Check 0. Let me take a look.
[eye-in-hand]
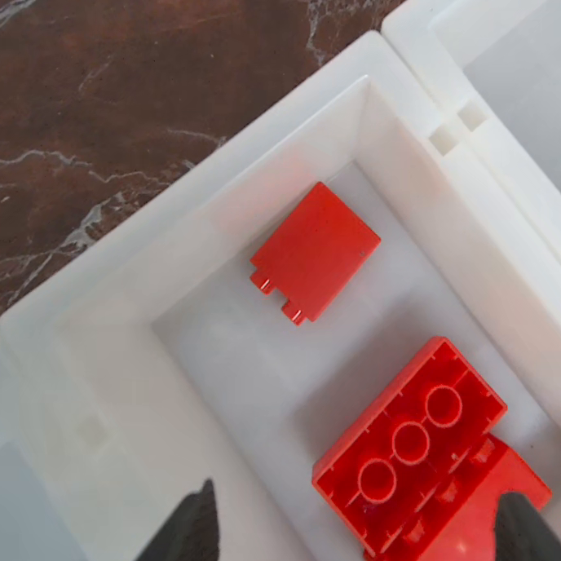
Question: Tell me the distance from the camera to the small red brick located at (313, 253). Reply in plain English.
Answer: Measured from the camera, the small red brick located at (313, 253) is 0.201 m away.

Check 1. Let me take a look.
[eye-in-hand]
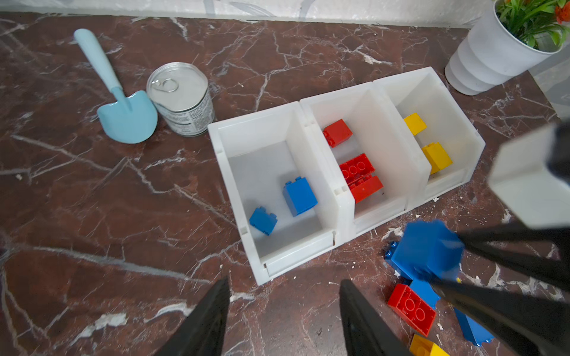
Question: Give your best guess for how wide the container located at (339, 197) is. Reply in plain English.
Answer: The estimated width of the container located at (339, 197) is 0.184 m.

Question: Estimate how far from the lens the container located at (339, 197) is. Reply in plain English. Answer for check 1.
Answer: In camera coordinates, the container located at (339, 197) has a depth of 0.230 m.

